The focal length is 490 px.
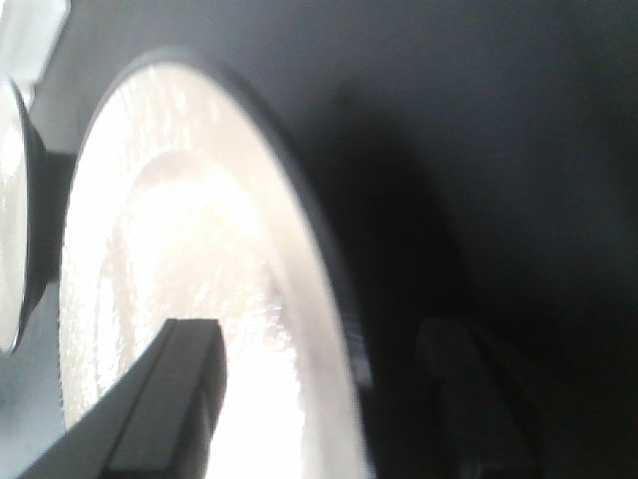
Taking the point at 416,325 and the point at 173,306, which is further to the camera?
the point at 173,306

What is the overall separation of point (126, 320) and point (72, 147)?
0.793 ft

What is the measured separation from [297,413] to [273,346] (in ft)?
0.066

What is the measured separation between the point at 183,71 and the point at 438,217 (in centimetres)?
8.2

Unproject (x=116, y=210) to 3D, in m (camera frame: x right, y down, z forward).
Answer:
(-0.086, -0.007, 0.210)

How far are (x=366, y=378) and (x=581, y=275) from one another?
0.161 ft

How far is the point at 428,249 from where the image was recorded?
130 mm

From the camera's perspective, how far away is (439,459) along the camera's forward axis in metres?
0.082

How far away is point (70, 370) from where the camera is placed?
239 millimetres

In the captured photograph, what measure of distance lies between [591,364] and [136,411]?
0.086m

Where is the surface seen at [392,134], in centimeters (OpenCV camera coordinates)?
(2.0, -2.6, 13.8)

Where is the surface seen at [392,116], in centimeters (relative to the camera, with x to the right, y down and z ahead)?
(2.1, -3.1, 14.0)

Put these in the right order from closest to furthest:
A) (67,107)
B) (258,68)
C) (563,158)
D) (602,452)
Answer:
(602,452) → (563,158) → (258,68) → (67,107)

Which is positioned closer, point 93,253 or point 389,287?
point 389,287

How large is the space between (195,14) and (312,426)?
19.4cm

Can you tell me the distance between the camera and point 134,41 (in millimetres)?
297

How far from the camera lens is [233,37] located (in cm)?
20.8

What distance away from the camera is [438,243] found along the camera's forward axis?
127 millimetres

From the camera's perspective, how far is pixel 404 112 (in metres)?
0.137

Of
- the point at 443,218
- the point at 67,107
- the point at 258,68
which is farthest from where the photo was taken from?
the point at 67,107

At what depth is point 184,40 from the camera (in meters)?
0.245

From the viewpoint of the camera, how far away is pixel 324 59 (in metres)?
0.160

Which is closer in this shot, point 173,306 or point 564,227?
point 564,227
